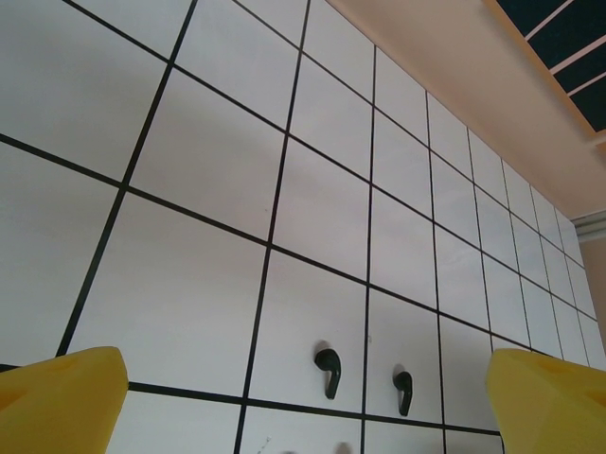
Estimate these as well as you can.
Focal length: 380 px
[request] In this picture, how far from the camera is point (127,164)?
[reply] about 215 mm
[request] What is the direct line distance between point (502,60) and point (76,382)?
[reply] about 565 mm
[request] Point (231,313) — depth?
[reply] about 229 mm
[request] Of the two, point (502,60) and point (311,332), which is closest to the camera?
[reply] point (311,332)
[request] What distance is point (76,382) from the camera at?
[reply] about 76 mm
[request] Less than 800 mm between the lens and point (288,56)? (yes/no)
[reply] yes
